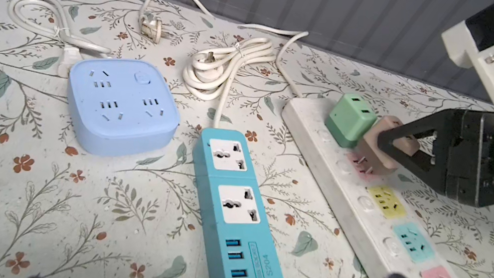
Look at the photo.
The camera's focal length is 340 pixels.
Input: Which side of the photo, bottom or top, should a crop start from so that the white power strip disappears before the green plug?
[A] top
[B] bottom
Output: B
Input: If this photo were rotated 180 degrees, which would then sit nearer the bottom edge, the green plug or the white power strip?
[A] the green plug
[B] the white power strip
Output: A
